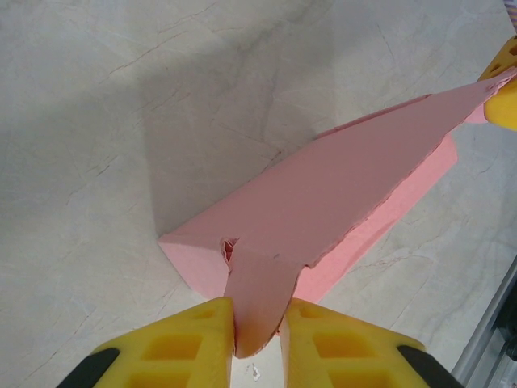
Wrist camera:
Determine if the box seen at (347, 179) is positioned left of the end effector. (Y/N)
N
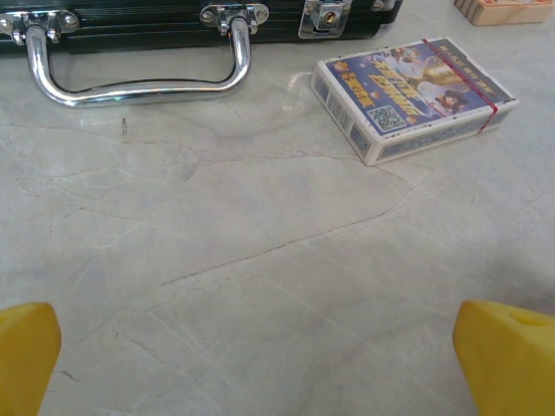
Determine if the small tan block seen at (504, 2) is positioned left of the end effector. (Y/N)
N
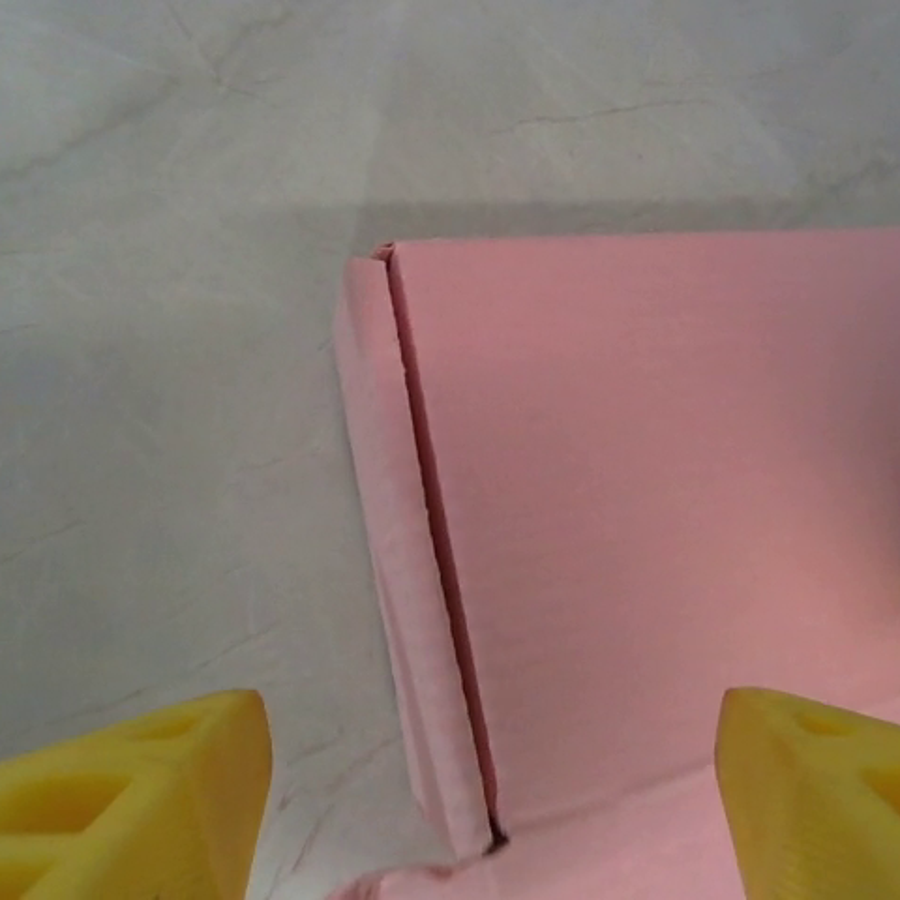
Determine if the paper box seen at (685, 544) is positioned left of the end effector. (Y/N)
N
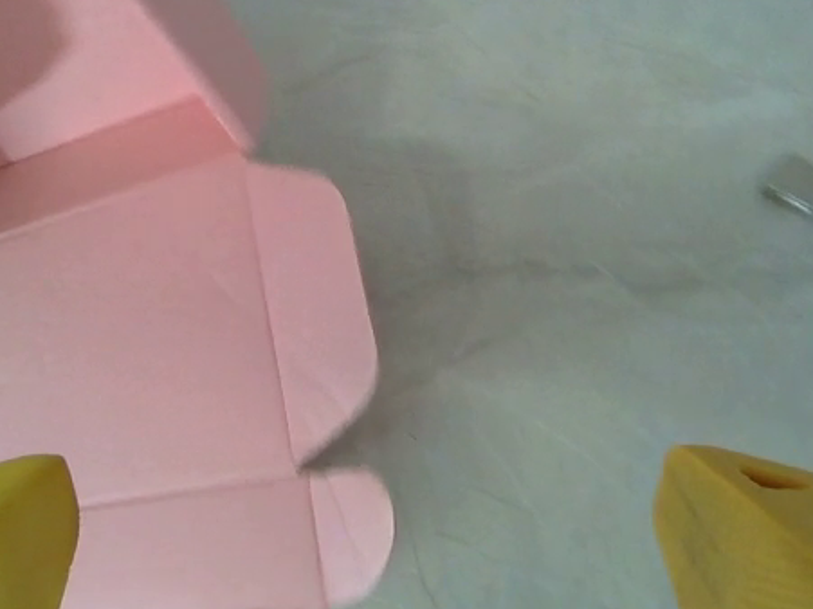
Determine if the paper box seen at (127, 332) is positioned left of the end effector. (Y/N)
Y
